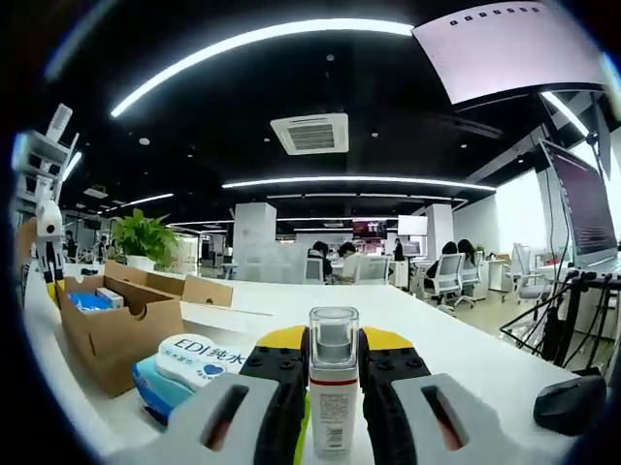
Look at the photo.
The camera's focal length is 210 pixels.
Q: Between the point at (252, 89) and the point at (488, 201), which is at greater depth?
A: The point at (488, 201)
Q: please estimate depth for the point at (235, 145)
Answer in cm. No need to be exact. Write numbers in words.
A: Two hundred eighty-five centimetres
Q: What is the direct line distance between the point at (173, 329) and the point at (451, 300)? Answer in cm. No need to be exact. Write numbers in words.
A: Three hundred eighty-four centimetres
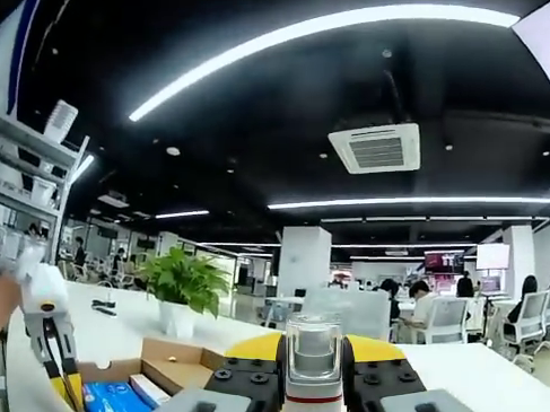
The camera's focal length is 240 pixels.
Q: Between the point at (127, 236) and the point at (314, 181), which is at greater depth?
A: The point at (127, 236)
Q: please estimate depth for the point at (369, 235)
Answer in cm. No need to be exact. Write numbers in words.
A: Four hundred seventy-three centimetres
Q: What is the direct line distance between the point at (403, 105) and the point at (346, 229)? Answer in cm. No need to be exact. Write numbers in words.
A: Three hundred thirty-five centimetres
